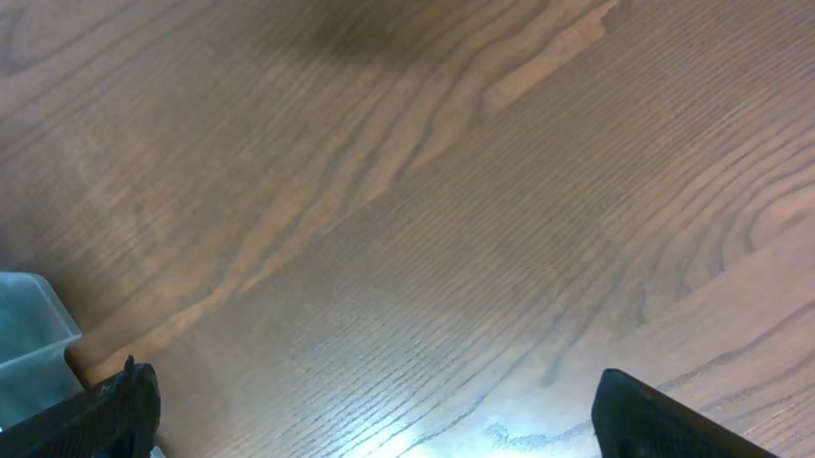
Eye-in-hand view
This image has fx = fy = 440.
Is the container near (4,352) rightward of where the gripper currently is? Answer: no
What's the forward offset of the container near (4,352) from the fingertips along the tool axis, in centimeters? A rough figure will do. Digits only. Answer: 15
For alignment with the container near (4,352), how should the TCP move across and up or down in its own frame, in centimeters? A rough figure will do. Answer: 24 to the left, 11 down
